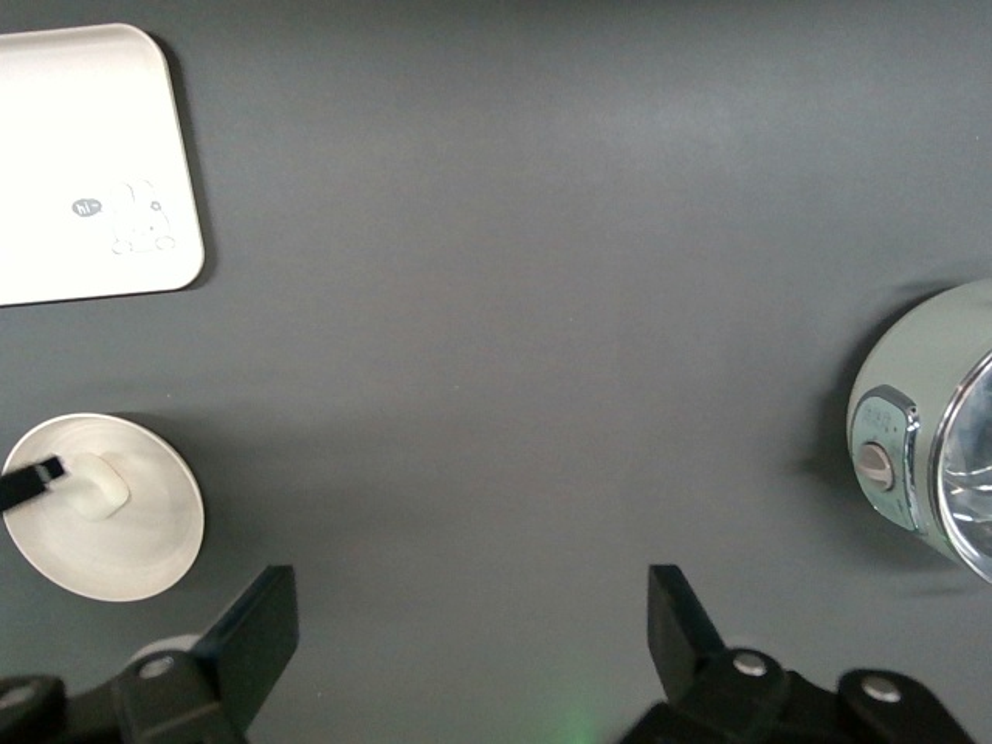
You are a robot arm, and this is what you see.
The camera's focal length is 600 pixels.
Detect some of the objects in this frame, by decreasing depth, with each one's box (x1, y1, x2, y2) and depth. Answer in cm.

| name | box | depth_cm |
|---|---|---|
| white round lid | [3, 414, 205, 601] | 61.0 |
| white rectangular tray | [0, 25, 203, 305] | 53.7 |

